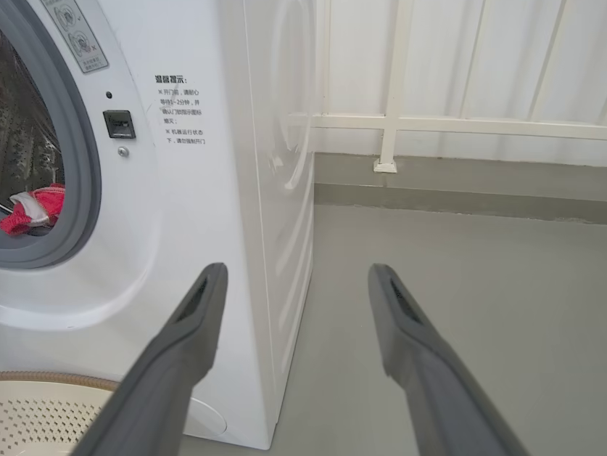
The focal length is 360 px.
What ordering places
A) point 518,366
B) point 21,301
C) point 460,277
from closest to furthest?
point 21,301
point 518,366
point 460,277

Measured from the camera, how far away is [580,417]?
1.810ft

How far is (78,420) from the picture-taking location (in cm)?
48.4

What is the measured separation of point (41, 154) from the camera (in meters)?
0.643

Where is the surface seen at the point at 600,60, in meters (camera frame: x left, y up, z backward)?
(-0.858, 0.483, -1.055)

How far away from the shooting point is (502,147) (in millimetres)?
1281

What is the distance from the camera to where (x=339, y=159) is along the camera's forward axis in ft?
4.381

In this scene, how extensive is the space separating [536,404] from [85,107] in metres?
0.734

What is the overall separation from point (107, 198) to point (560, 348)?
0.793 metres

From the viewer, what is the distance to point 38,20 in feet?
0.826

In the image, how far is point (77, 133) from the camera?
0.288 metres

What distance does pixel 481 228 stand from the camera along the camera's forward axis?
1046mm

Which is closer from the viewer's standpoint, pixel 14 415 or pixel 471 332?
pixel 14 415

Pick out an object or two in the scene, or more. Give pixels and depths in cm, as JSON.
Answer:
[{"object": "white railing", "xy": [512, 130], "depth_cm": 113.7}]

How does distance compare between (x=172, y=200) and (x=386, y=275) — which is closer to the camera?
(x=386, y=275)

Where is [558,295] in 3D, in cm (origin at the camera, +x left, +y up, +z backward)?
(-56.4, -15.1, -79.8)

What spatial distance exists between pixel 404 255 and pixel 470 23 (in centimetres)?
72.6

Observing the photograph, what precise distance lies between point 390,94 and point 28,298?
1068 millimetres
